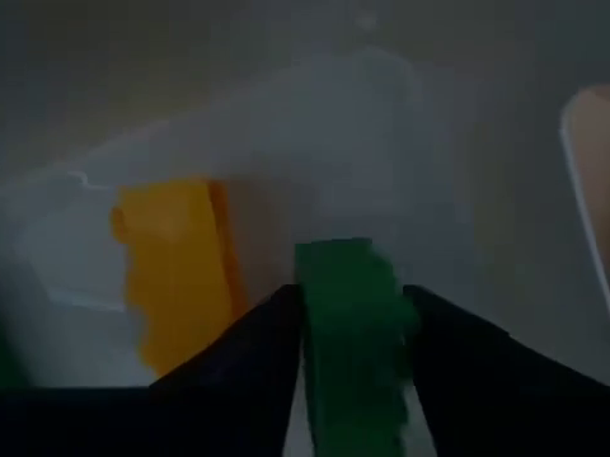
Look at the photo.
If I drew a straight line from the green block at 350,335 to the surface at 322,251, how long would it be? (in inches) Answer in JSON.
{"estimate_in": 0.9}
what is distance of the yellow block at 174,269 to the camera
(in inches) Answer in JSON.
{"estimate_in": 3.9}
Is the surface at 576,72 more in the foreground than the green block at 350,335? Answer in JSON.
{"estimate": false}
